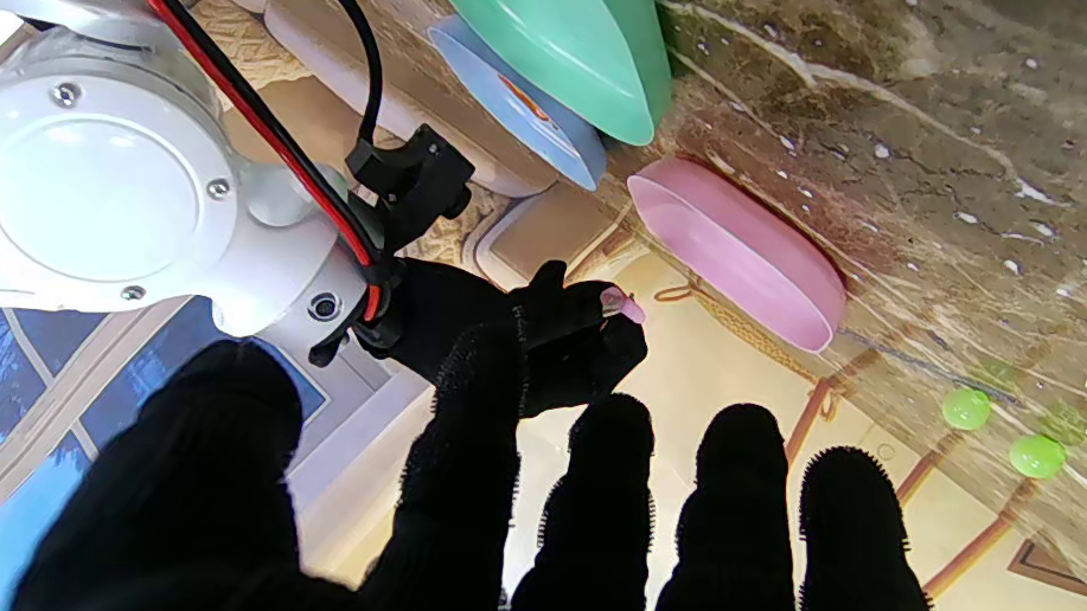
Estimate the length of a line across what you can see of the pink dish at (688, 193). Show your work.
Real size ≈ 11.5 cm
Opposite edges: (642, 171), (840, 324)
Size in the image = √((840 - 642)² + (324 - 171)²) = 250 px
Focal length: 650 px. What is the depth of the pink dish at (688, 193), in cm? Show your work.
Depth = focal length · real size / size in the image = 650 · 11.5 / 250 = 29.9 cm
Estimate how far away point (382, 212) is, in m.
0.272
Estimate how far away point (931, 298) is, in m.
0.248
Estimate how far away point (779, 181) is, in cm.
26.0
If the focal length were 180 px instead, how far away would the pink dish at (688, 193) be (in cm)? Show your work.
Depth = focal length · real size / size in the image = 180 · 11.5 / 250 = 8.3 cm
